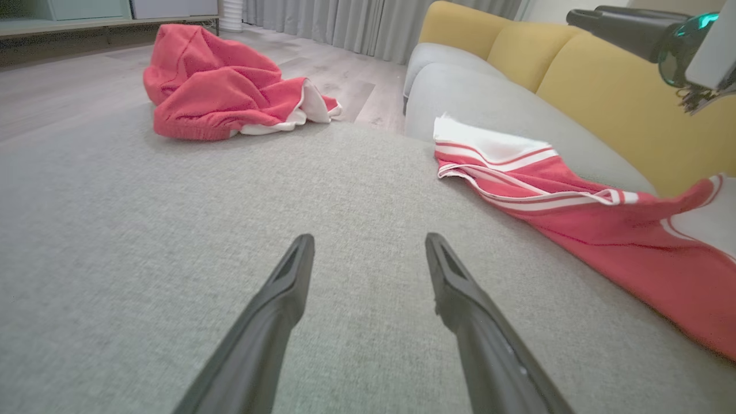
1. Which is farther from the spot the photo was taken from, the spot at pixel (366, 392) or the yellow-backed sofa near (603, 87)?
It's the yellow-backed sofa near (603, 87).
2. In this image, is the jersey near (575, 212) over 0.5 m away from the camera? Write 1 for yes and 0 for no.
0
